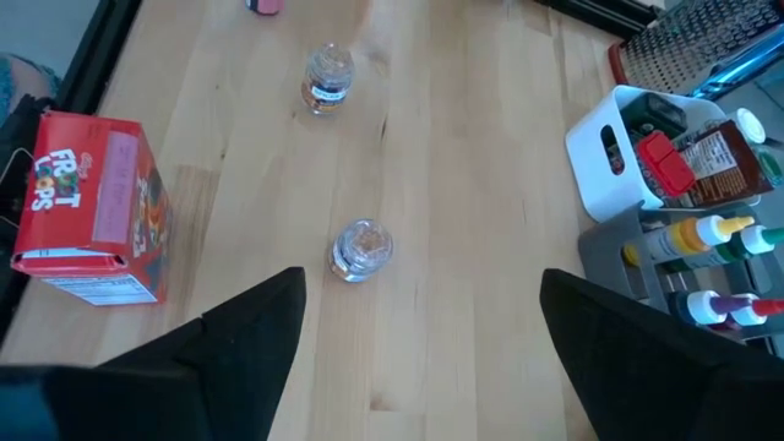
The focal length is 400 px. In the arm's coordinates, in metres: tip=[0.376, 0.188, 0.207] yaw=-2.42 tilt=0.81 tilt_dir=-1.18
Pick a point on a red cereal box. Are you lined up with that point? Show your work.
Red cereal box: pixel (96, 216)
Spot straight below the gripper: (309, 348)
Gap right in the image: about -0.115 m
Gap up in the image: about 0.042 m
Image right, in the arm's axes = (cos(yaw), sin(yaw)) = (cos(-2.42), sin(-2.42)) = (-0.751, -0.661)
Image up, in the arm's axes = (-sin(yaw), cos(yaw)) = (0.661, -0.751)
Move = gap right * image right + gap up * image up = -0.115 * (-0.751, -0.661) + 0.042 * (0.661, -0.751) = (0.114, 0.044) m
New position = tip + move = (0.376, 0.188) + (0.114, 0.044) = (0.490, 0.232) m
Distance to move = sqrt(0.114^2 + 0.044^2) = 0.122 m
Lined up (within 0.02 m)? 0.122 >= 0.02, so no
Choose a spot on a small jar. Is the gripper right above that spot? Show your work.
Small jar: pixel (331, 63)
Spot straight below the gripper: (309, 348)
Gap right in the image: about -0.010 m (measured in the arm's xy plane; from this camera angle, the point appears right of the landing spot)
Gap up in the image: about 0.222 m
Image right, in the arm's axes = (cos(yaw), sin(yaw)) = (cos(-2.42), sin(-2.42)) = (-0.751, -0.661)
Image up, in the arm's axes = (-sin(yaw), cos(yaw)) = (0.661, -0.751)
Move = gap right * image right + gap up * image up = -0.010 * (-0.751, -0.661) + 0.222 * (0.661, -0.751) = (0.154, -0.160) m
New position = tip + move = (0.376, 0.188) + (0.154, -0.160) = (0.530, 0.028) m
Distance to move = sqrt(0.154^2 + (-0.160)^2) = 0.222 m
Lined up (within 0.02 m)? 0.222 >= 0.02, so no
